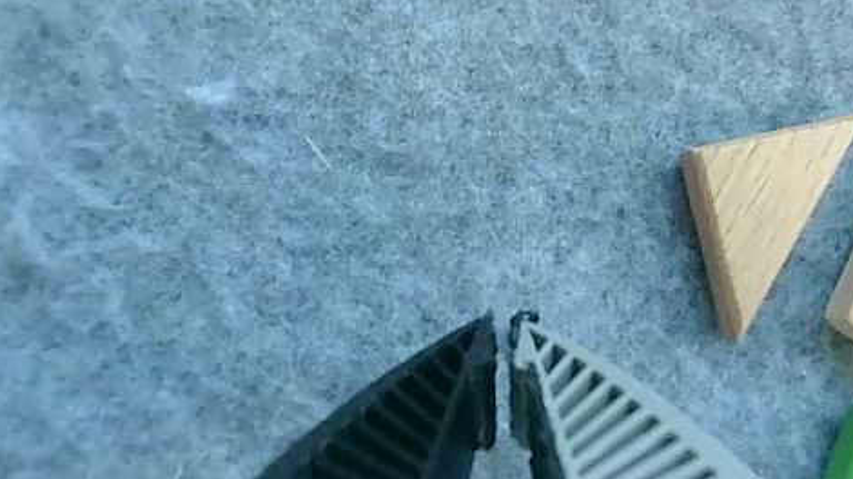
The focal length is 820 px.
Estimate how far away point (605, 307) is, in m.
0.14
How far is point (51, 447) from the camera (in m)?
0.12
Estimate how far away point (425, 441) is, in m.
0.10
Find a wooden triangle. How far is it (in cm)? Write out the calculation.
Location: (755, 185)
Edges: (682, 162), (801, 229)
Size in pixels = sqrt((801 - 682)^2 + (229 - 162)^2) = 137 px
Physical size ≈ 2.4 cm
Distance from the camera = focal length * physical size / size in pixels = 820 * 2.4 / 137 = 14.4 cm
